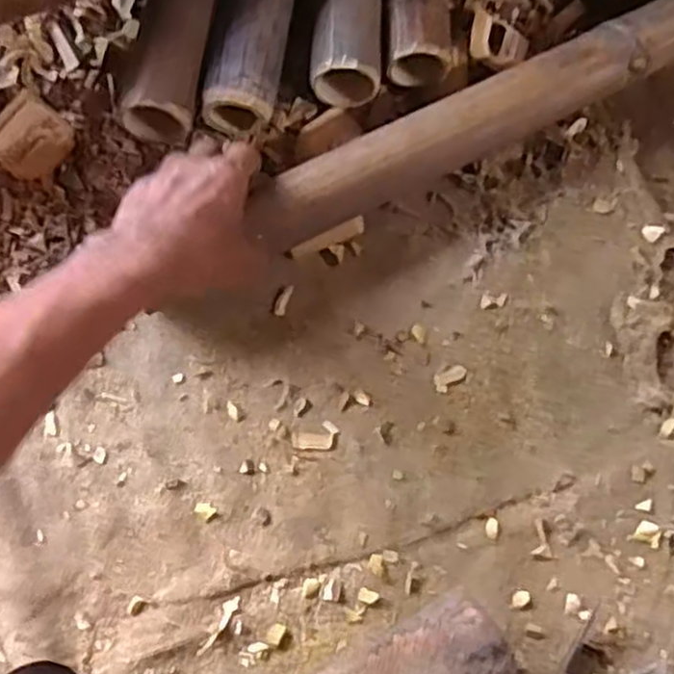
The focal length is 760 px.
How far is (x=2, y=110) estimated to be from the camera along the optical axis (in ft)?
1.86

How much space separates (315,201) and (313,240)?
0.05m

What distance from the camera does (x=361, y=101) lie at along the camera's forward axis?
24.56 inches

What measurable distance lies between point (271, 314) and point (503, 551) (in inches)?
9.60

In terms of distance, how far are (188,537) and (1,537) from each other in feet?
0.43

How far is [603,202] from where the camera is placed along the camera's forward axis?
648 millimetres

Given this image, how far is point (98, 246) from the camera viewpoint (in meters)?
0.43

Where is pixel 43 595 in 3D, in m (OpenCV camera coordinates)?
(-0.203, 0.178, 0.517)

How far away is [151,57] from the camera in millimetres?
558

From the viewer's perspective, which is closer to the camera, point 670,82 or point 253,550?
point 253,550

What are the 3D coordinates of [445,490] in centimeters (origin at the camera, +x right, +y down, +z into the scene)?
(7.8, 11.2, 57.4)

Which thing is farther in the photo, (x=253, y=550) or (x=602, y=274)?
(x=602, y=274)

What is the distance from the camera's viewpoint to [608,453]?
59.3 cm

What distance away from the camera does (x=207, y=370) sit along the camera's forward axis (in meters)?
0.58

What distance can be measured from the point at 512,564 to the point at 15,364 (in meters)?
0.38

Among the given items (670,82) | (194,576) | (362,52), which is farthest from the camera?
(670,82)

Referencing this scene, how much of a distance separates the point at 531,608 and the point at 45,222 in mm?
459

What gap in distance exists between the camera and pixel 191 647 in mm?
524

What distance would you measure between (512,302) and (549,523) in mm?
169

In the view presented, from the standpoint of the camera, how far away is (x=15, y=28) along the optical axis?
58.1 centimetres

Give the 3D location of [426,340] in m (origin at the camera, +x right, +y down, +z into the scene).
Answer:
(0.067, 0.002, 0.599)

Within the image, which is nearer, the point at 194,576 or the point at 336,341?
the point at 194,576

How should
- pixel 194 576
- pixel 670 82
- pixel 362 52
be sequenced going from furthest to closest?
1. pixel 670 82
2. pixel 362 52
3. pixel 194 576
